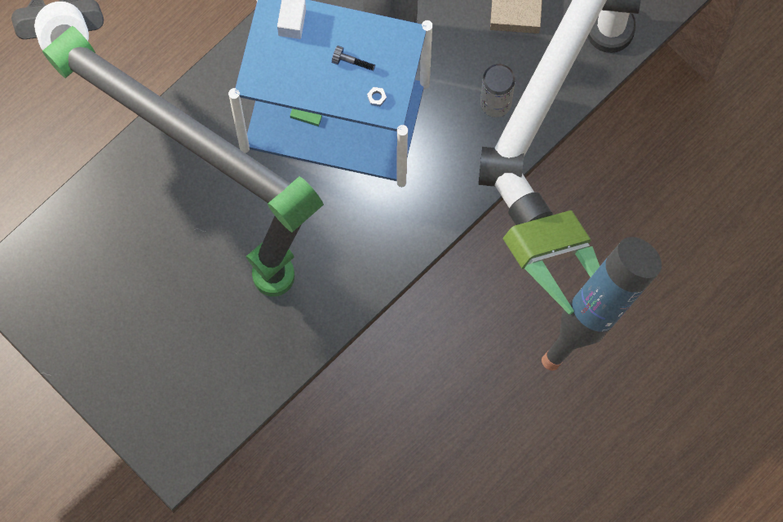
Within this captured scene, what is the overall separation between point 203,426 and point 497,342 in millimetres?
861

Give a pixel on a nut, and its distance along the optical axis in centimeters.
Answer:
(378, 91), 404.1 centimeters

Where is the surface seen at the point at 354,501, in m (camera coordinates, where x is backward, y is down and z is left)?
(-4.846, 0.448, 0.069)

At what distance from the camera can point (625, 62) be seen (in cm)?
438.1

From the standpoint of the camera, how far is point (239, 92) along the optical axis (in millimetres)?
4049

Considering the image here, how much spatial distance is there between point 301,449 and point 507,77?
97.9 cm

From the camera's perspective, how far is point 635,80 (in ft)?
16.543

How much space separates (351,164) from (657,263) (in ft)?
2.006

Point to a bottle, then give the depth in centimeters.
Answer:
(605, 298), 399.2 centimeters

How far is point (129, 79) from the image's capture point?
3.730 metres

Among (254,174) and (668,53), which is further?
(668,53)

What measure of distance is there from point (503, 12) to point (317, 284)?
55.7 centimetres

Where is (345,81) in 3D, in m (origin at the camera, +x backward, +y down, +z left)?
(-4.053, -0.280, 0.072)

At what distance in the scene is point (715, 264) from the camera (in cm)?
495.5

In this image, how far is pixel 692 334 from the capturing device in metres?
4.922

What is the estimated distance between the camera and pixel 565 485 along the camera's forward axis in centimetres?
485.4

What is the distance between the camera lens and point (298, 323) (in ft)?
14.021

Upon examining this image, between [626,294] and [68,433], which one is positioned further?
[68,433]
